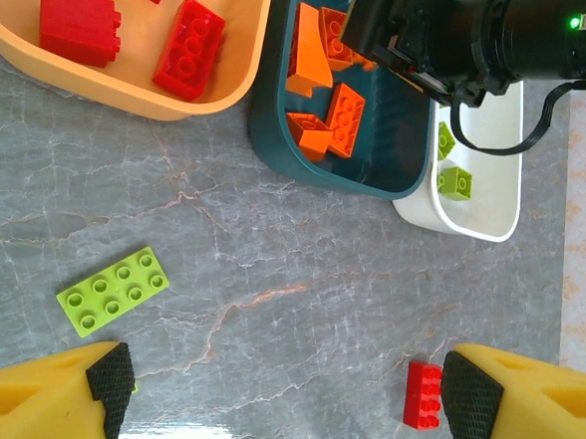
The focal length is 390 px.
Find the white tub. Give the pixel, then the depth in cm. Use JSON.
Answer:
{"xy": [496, 216], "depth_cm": 45.5}

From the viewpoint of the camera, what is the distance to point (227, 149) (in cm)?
31.3

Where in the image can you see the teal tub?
(368, 176)

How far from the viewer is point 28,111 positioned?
0.235 meters

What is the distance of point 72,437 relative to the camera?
0.068 meters

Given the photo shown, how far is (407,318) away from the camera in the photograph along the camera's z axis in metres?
0.426

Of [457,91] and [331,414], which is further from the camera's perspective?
[331,414]

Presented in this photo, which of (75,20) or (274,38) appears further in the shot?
(274,38)

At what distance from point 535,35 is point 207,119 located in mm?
218

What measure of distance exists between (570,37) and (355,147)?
0.209 m

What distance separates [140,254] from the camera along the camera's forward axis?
10.25 inches

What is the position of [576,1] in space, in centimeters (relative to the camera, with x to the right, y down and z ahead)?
(13.5, -10.4, 18.9)

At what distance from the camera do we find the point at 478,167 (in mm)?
484

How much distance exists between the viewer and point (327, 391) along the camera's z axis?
0.358 metres

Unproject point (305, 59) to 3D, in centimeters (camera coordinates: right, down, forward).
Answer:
(1.0, -13.1, 32.0)

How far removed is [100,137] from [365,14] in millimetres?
207

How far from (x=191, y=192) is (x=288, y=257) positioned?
10.2 centimetres

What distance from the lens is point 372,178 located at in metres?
0.386

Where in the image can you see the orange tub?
[197,97]

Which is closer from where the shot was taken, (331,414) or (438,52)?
(438,52)
